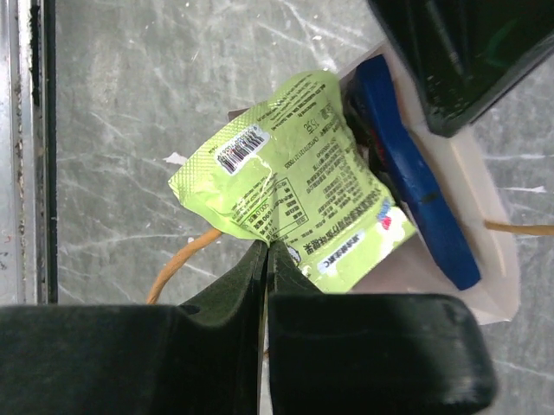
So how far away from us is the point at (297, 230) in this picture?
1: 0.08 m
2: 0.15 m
2

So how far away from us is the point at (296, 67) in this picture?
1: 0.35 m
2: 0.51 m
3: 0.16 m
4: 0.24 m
1

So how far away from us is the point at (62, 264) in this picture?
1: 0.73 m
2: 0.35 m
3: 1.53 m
2

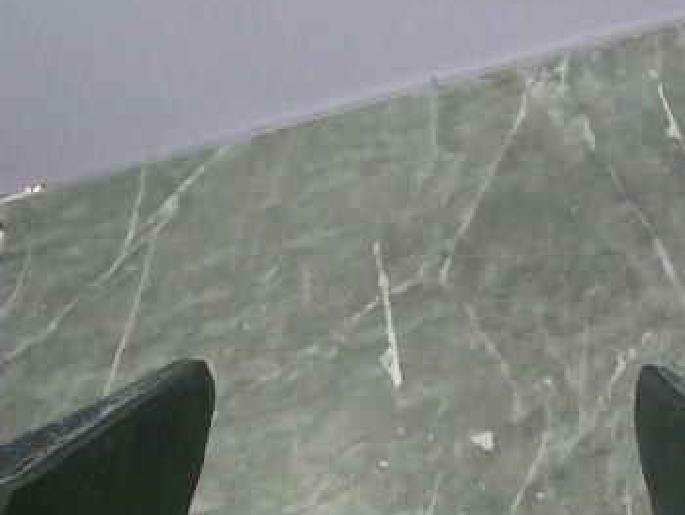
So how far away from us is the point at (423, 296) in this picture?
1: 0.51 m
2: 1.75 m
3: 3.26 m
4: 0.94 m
1

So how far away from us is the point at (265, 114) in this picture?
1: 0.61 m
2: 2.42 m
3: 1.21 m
1

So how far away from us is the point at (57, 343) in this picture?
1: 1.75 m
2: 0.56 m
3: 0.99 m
2

